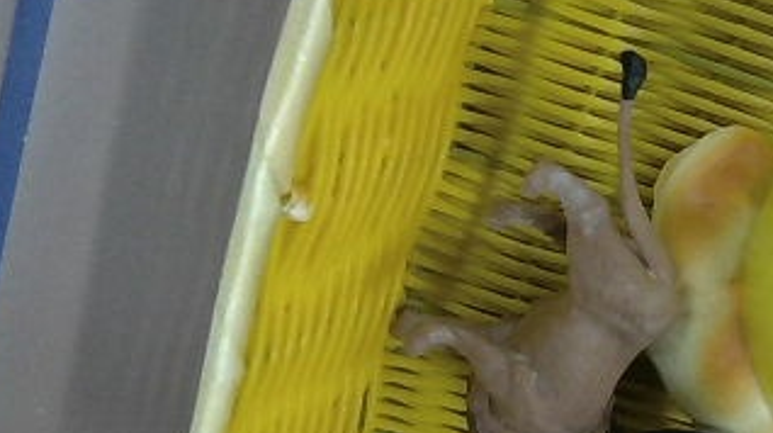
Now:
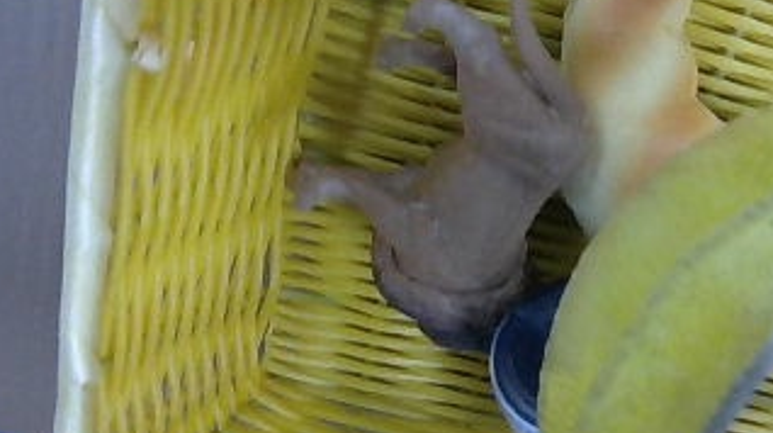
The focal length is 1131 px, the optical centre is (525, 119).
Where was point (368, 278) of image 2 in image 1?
[457, 425]
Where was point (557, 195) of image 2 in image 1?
[644, 352]
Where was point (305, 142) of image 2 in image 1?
[409, 291]
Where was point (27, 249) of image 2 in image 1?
[139, 378]
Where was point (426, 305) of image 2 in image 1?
out of view
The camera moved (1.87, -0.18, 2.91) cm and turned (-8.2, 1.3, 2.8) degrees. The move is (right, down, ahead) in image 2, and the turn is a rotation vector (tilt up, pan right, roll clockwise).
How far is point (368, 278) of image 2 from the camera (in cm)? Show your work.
In image 1: (457, 425)
Lens distortion: small
Without the rotation = (457, 425) rotated by (8.2, -1.3, -2.8) degrees = (444, 260)
Shift in x = 444 − 368 = 76 px
Pixels from centre = 444 − 525 = -81 px
Depth = (focal length × move right − pixels from centre × move ahead) / shift = (1131 × 1.87 − (-81) × 2.91) / 76 = (2114.97 − (-235.71)) / 76 = 2350.68 / 76 = 30.9 cm
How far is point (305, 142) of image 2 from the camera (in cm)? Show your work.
In image 1: (409, 291)
Lens distortion: small
Without the rotation = (409, 291) rotated by (8.2, -1.3, -2.8) degrees = (389, 134)
Shift in x = 389 − 305 = 84 px
Pixels from centre = 389 − 525 = -136 px
Depth = (focal length × move right − pixels from centre × move ahead) / shift = (1131 × 1.87 − (-136) × 2.91) / 84 = (2114.97 − (-395.76)) / 84 = 2510.73 / 84 = 29.9 cm
